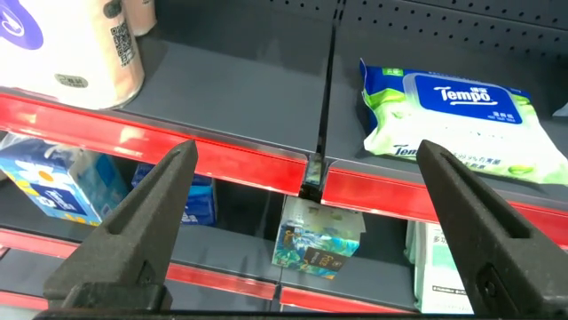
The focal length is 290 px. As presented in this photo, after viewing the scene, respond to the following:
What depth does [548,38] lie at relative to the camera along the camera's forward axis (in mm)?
431

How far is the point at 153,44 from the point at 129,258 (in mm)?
355

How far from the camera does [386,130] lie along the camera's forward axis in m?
0.267

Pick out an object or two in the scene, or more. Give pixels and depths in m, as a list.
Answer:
- wet-wipe pack [453,116]: 0.269 m

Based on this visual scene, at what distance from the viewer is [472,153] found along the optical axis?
266 mm

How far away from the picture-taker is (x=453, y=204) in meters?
0.098

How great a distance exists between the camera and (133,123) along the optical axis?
0.286 metres

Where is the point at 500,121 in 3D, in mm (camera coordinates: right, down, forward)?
(203, -35, 269)

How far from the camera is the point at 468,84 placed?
30.0 centimetres

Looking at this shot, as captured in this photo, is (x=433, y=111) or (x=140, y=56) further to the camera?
(x=140, y=56)

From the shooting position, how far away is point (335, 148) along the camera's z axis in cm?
29.5

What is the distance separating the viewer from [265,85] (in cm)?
33.8

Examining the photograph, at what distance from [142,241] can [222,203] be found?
620 mm

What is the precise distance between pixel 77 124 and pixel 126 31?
0.106 metres

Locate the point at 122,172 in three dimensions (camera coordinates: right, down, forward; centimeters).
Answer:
(-35.1, 3.1, 62.8)

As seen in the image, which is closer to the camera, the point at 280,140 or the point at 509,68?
the point at 280,140

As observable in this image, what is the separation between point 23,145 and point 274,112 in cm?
46.8

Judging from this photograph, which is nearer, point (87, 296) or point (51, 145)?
point (87, 296)
